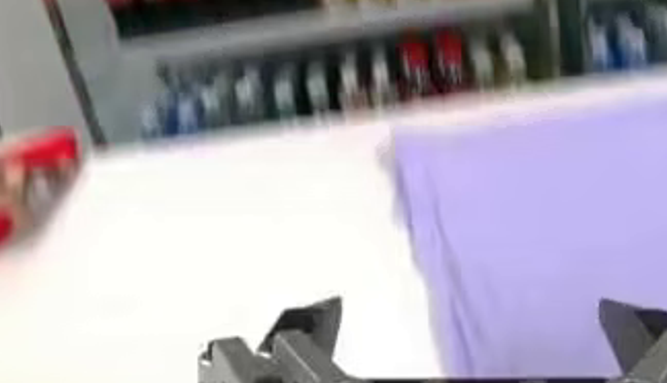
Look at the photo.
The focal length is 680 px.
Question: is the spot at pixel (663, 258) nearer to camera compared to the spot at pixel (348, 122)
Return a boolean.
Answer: true

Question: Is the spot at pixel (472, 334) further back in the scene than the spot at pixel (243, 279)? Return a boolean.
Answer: false

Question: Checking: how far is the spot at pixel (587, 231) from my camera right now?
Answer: 0.365 m

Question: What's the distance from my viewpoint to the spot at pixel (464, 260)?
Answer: 0.370 m

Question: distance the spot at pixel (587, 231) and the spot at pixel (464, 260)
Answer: 0.071 m

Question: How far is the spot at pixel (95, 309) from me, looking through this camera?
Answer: 0.411 m

